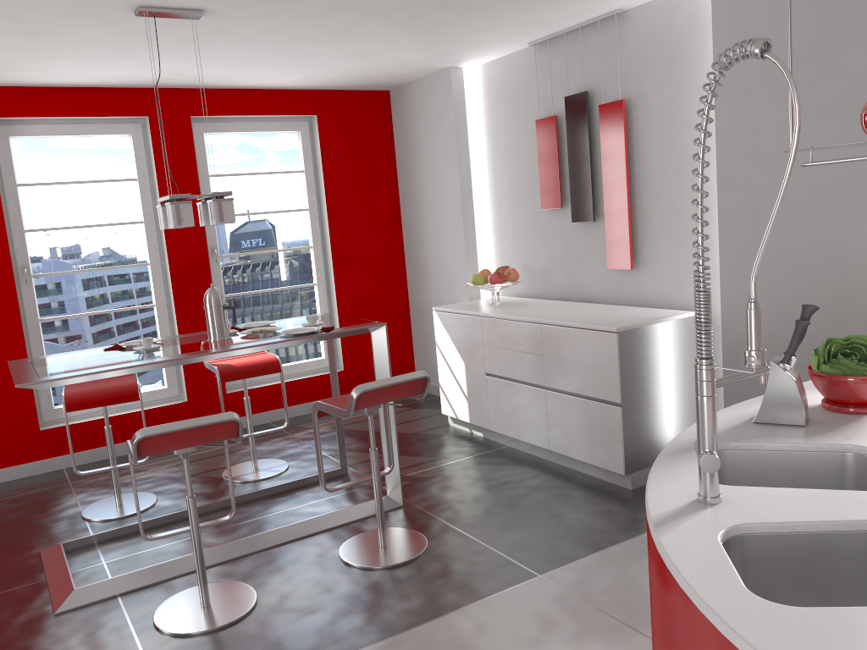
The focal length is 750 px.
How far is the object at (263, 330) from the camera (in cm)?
391.5
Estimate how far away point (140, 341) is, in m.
3.87
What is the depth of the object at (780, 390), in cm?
208.9
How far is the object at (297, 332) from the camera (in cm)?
378.7
